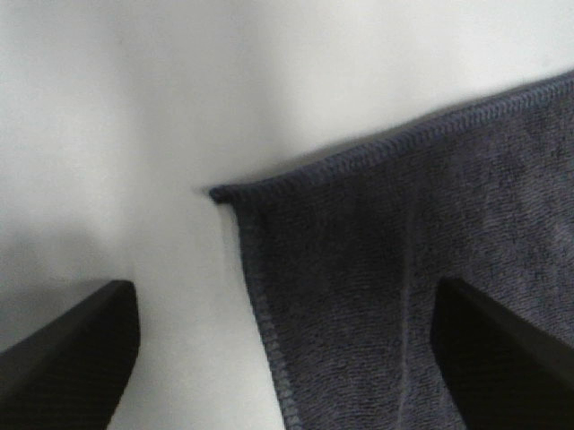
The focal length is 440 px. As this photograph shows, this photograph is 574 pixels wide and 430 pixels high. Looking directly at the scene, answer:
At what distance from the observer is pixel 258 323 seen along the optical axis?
0.134 metres

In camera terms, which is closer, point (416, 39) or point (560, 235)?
point (416, 39)

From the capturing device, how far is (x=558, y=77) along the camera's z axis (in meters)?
0.146

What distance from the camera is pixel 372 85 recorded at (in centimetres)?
13.1

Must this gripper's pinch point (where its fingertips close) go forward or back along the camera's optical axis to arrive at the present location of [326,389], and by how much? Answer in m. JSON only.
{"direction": "forward", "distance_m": 0.022}

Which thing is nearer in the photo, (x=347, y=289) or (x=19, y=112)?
(x=19, y=112)

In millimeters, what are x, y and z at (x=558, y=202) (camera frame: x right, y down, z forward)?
(94, 2, 154)

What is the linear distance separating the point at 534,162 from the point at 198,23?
116mm

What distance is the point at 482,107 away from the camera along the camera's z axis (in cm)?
13.9

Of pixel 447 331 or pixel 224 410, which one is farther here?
pixel 224 410

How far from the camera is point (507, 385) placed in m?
0.087

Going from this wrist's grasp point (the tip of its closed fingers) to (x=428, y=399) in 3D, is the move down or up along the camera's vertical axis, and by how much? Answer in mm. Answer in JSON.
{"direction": "down", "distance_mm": 38}

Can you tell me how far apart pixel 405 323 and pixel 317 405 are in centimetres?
3.9

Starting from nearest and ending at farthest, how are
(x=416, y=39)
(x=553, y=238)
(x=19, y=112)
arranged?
(x=19, y=112) < (x=416, y=39) < (x=553, y=238)

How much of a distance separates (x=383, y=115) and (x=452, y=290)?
0.055 metres

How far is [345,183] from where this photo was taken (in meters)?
0.133

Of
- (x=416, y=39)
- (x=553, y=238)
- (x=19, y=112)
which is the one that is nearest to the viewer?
(x=19, y=112)

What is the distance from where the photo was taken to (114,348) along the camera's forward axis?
0.343 ft

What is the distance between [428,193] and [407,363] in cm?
5.7

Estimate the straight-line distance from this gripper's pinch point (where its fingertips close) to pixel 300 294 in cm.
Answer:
1.5

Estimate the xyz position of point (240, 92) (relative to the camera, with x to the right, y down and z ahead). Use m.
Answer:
(-0.012, -0.028, 0.122)

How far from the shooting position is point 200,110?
0.395 feet

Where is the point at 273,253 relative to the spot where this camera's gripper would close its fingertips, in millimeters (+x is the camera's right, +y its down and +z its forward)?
(-4, -15, 10)

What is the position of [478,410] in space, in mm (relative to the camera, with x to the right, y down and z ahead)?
(43, 48, 99)

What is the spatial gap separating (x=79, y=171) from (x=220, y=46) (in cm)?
5.0

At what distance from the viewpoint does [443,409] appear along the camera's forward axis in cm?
15.5

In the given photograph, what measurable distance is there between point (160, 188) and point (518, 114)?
114 mm
